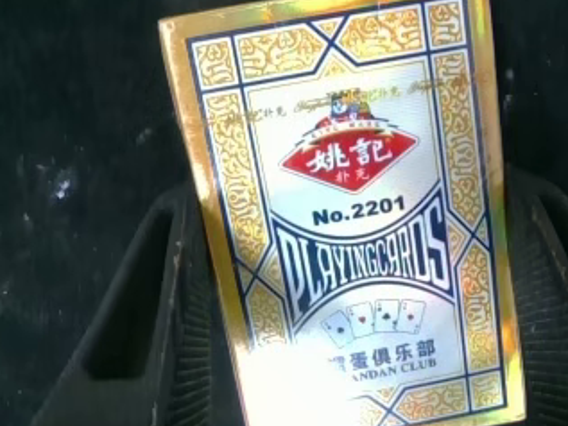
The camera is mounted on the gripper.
Prompt: Camera-to-point [404, 135] range? In millimetres, please. Use a full sentence.
Response: Point [404, 135] is at a depth of 106mm.

Prompt: Using depth, how far is point [17, 115] from point [473, 74]? In millimetres, please. Use a full sentence.
Response: Going straight from point [17, 115] to point [473, 74] covers 92mm.

Prompt: So how far is point [253, 135] from point [404, 135]? In millimetres, please. Use a full sentence.
Response: Point [404, 135] lies at a distance from point [253, 135] of about 28mm.

Prompt: Depth reading at point [253, 135]? In millimetres, please. Use a full sentence.
Response: Point [253, 135] lies at roughly 106mm from the camera.

Prompt: Where along the depth axis is point [473, 74], counting from the camera? In millimetres, please. Use a full sentence.
Response: Point [473, 74] lies at roughly 105mm from the camera.

Prompt: Compute the norm of the vector from point [232, 113] to point [176, 212]. In millimetres, please. Use a full sentence.
Response: As the crow flies, point [232, 113] to point [176, 212] is 20mm.

Prompt: Along the viewing direction, how far away is point [330, 362]? In millimetres, please. Use a full sentence.
Response: Along the camera's viewing axis, point [330, 362] is 116mm out.

